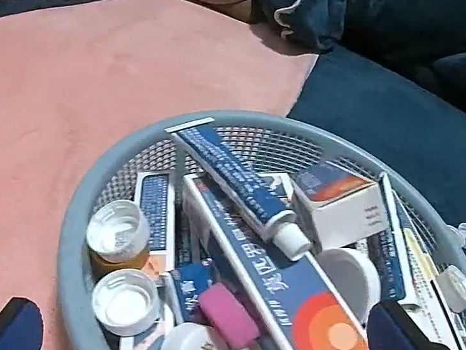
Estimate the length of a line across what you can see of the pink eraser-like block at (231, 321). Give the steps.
Actual span: about 2.9 cm
Opposite edges: (206, 290), (251, 345)
Span in pixels = sqrt((251 - 206)^2 + (345 - 290)^2) = 71 px
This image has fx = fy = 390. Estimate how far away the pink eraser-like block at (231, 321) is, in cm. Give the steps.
Distance = focal length * actual span / span in pixels = 390 * 2.9 / 71 = 15.9 cm
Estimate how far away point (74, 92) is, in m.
0.409
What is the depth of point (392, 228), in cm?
19.5
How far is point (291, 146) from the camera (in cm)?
29.9
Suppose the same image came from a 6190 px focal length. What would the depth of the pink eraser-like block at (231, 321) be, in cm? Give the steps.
Distance = focal length * actual span / span in pixels = 6190 * 2.9 / 71 = 252.8 cm
